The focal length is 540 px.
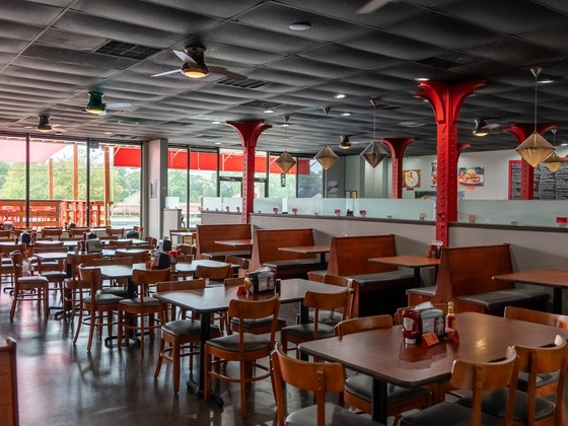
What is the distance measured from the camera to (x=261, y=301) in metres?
3.90

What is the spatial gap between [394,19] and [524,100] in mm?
5109

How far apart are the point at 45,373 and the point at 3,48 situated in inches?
147

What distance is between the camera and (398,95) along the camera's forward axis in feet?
29.7

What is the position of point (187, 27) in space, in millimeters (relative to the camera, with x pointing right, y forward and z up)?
(-988, 5433, 1884)

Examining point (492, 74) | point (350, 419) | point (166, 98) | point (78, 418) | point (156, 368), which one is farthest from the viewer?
point (166, 98)

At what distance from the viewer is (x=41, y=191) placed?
1421cm

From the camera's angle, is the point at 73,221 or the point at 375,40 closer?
the point at 375,40

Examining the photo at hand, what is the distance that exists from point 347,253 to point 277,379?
16.1 feet

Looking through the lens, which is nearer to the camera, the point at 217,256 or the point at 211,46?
the point at 211,46

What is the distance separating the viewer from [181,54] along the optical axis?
559 centimetres

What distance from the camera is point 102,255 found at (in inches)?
287

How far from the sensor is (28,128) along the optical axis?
13036mm

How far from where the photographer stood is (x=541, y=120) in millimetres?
11621

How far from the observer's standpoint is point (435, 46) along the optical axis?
241 inches

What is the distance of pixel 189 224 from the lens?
56.0 feet

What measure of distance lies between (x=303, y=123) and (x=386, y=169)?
8202 mm

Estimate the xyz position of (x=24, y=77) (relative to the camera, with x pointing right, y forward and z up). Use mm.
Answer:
(-3692, 7488, 1930)

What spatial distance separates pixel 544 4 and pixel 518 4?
8.8 inches

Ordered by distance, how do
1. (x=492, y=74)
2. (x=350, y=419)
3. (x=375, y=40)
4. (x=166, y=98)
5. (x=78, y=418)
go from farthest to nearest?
(x=166, y=98), (x=492, y=74), (x=375, y=40), (x=78, y=418), (x=350, y=419)

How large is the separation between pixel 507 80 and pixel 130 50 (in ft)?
17.2

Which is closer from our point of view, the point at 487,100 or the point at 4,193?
the point at 487,100

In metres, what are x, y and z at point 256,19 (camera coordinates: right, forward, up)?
(-0.27, 5.24, 1.89)
